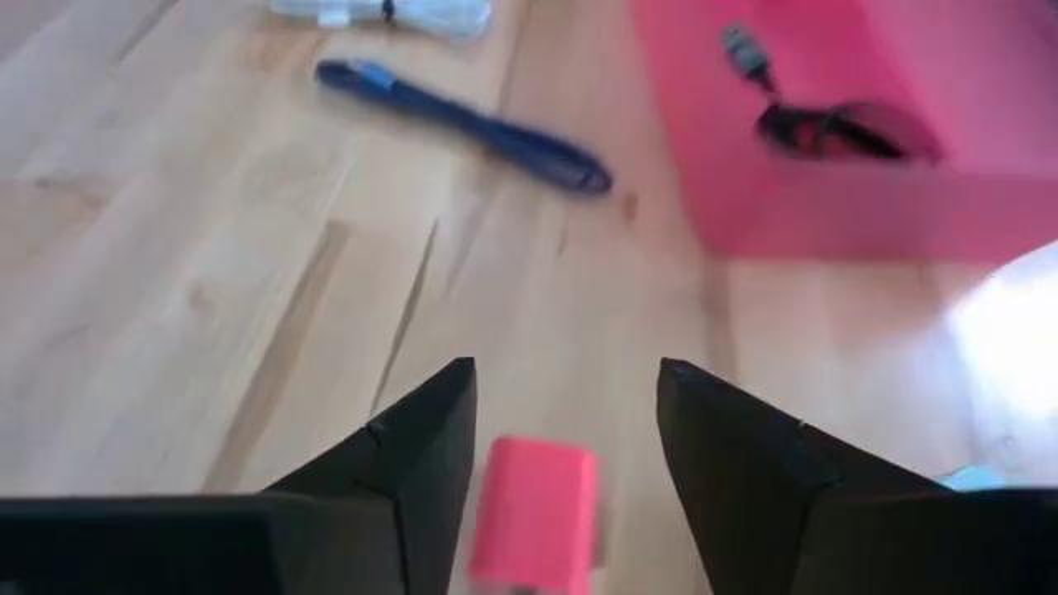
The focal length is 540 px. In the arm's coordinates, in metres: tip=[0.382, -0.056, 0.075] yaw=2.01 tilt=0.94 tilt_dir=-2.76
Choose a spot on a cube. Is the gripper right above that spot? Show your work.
Cube: at (533, 513)
Where the gripper would land: (550, 464)
Offset right in the picture ~ -0.005 m
Offset up in the picture ~ -0.013 m
Picture right, in the arm's axes = (cos(yaw), sin(yaw)) = (cos(2.01), sin(2.01)) = (-0.425, 0.905)
Picture up, in the arm's axes = (-sin(yaw), cos(yaw)) = (-0.905, -0.425)
Move = offset right * picture right + offset up * picture up = -0.005 * (-0.425, 0.905) + (-0.013) * (-0.905, -0.425) = (0.014, 0.001) m
Goal = tip + move = (0.382, -0.056) + (0.014, 0.001) = (0.396, -0.055) m
Length of the move = sqrt(0.014**2 + 0.001**2) = 0.014 m
Lined up (within 0.02 m)? 0.014 < 0.02, so yes
